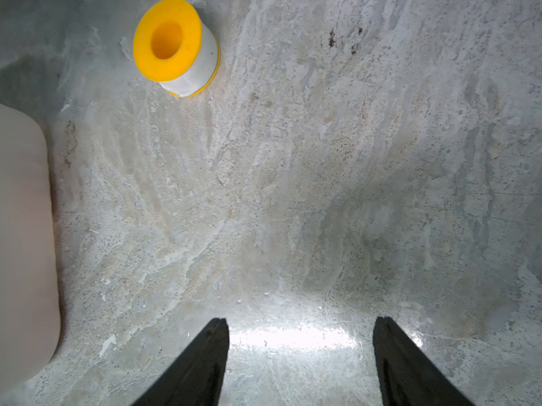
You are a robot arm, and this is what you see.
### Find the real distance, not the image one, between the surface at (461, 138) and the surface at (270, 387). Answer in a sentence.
The real-world distance between the surface at (461, 138) and the surface at (270, 387) is approximately 0.190 meters.

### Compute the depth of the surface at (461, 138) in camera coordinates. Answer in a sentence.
Along the camera's viewing axis, the surface at (461, 138) is 0.123 meters out.

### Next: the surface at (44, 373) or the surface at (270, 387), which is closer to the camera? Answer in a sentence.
Out of the surface at (44, 373) and the surface at (270, 387), closest to the camera is the surface at (270, 387).

